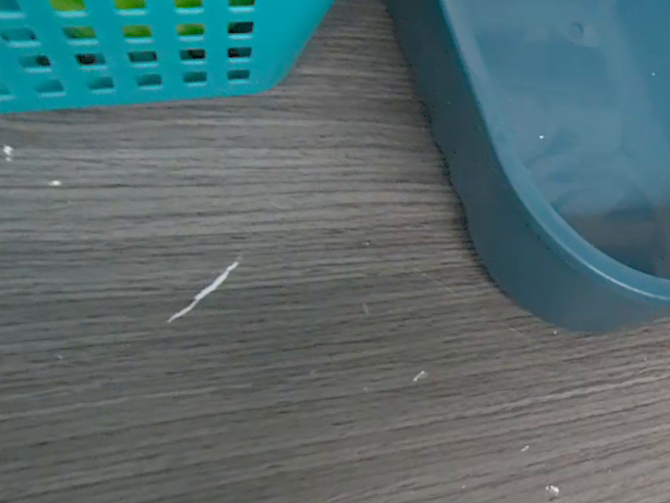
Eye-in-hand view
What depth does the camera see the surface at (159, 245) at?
21.7 cm
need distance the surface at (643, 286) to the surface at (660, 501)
8.8 cm
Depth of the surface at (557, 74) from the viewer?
25.3 cm
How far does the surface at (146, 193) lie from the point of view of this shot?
22.3 cm
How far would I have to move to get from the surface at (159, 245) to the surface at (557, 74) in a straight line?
14.5 cm
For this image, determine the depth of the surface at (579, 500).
19.5 cm
